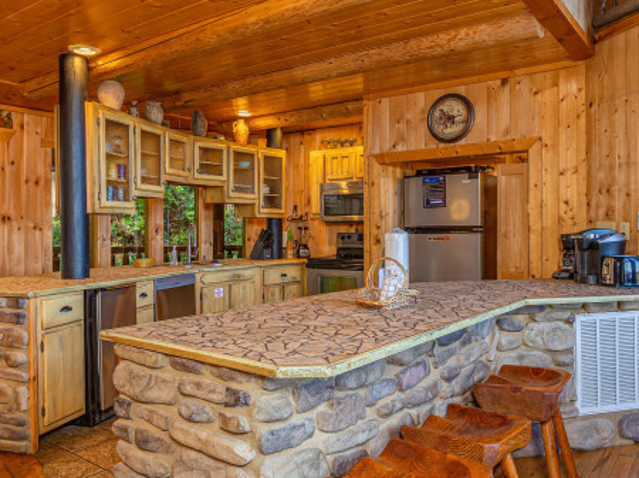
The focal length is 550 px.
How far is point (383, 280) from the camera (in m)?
2.428
